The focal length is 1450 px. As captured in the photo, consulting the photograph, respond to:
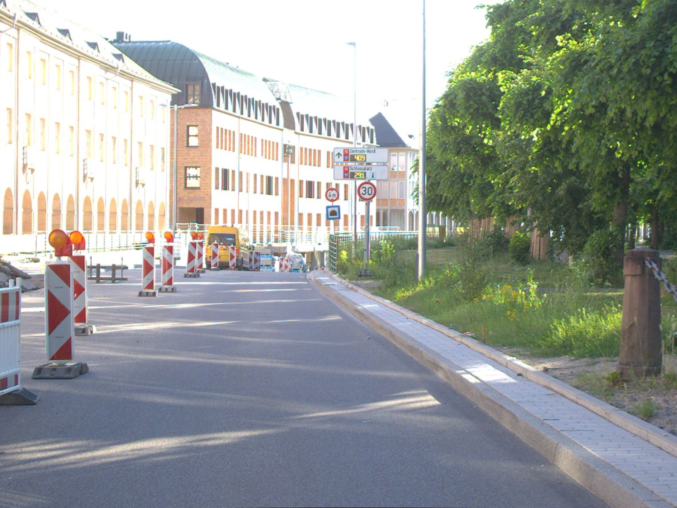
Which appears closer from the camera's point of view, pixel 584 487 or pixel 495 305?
pixel 584 487

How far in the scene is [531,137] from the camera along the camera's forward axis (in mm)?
44581

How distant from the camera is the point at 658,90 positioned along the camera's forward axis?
23456 millimetres

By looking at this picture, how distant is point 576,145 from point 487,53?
21430 millimetres

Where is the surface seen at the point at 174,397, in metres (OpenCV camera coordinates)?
(-1.51, 1.31, 13.33)

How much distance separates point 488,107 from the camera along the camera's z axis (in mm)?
50791

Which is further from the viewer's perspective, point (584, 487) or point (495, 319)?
point (495, 319)

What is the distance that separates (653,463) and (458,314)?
482 inches

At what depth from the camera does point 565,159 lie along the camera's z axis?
39.5 meters

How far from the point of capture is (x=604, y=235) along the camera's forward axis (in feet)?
146

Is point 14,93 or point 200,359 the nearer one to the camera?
point 200,359

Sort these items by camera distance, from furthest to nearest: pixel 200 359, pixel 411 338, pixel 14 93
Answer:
1. pixel 14 93
2. pixel 411 338
3. pixel 200 359

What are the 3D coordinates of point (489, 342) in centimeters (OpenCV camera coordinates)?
(173, 100, 1661)

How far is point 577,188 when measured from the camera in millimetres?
43210

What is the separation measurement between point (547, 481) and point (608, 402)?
7.92 ft

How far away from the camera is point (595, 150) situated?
122ft

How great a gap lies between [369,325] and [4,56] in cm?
5936

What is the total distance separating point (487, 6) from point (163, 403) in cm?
4184

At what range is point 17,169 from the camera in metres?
79.9

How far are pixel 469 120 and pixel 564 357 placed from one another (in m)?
38.9

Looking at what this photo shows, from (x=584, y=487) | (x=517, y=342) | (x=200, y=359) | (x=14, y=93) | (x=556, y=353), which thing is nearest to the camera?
(x=584, y=487)

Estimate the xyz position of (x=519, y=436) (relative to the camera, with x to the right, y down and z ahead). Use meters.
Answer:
(1.33, 1.33, 10.68)

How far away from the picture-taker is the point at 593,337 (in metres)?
14.9
